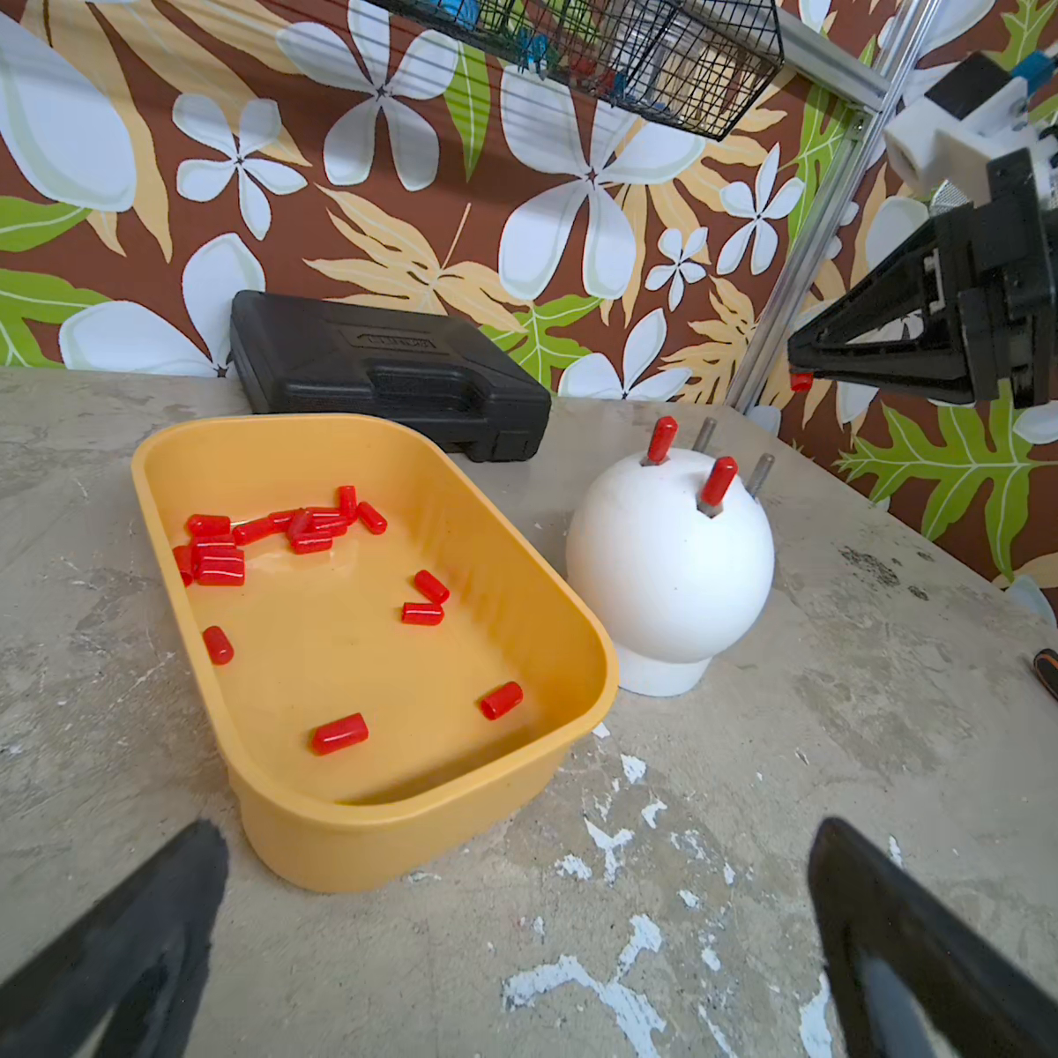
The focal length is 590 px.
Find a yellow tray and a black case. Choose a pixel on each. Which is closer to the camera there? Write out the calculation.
Yellow tray: pixel (361, 813), depth ~ 17.5 cm
Black case: pixel (414, 368), depth ~ 47.5 cm
Comparison: 17.5 < 47.5
Closer to the camera: yellow tray
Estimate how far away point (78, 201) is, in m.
0.437
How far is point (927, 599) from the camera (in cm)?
54.8
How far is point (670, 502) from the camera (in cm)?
30.4
